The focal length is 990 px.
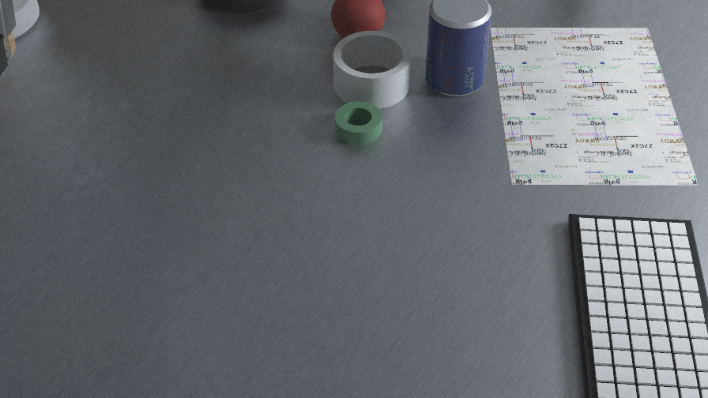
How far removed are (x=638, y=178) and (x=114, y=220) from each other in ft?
1.930

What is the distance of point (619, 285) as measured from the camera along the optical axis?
3.256 feet

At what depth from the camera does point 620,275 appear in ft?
3.296

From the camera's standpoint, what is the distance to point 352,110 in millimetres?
1183

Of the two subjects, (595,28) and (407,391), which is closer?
(407,391)

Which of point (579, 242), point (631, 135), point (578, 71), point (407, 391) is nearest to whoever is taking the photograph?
point (407, 391)

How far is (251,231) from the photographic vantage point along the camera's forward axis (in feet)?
3.510

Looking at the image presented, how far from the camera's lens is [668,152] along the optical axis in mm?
1151

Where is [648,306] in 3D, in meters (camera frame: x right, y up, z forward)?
(0.290, -0.106, 0.974)

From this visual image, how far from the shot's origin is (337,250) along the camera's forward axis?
41.33 inches

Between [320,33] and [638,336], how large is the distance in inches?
23.66

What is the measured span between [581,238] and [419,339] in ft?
0.690

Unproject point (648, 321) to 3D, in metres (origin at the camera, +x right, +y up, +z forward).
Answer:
(0.287, -0.120, 0.964)

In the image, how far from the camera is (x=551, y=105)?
3.974 feet

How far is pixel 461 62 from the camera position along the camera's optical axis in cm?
118.3

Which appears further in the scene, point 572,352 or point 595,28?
point 595,28

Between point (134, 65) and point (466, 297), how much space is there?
551 mm

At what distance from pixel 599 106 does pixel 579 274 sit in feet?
0.942

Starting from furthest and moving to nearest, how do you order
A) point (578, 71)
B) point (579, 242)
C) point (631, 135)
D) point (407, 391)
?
point (578, 71)
point (631, 135)
point (579, 242)
point (407, 391)

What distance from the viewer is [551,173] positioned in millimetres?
1129

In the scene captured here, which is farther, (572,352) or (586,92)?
(586,92)

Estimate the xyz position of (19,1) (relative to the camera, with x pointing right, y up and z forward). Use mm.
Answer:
(-445, 262, 1313)

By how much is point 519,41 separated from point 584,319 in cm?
46.7
